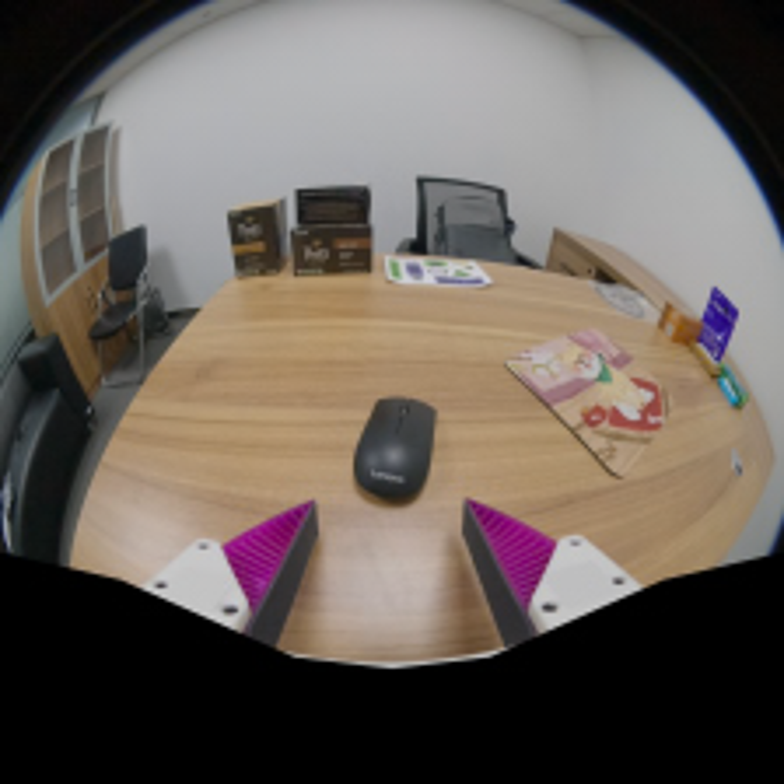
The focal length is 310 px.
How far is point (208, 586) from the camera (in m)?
0.067
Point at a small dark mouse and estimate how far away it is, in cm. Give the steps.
Position in the image: (397, 446)
Edge pixels: (357, 441), (430, 453)
Size in pixels = √((430 - 357)² + (453 - 441)²) = 74 px
Physical size ≈ 5.7 cm
Depth = focal length × physical size / size in pixels = 310 × 5.7 / 74 = 23.9 cm
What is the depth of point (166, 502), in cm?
20.2
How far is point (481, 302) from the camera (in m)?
0.480
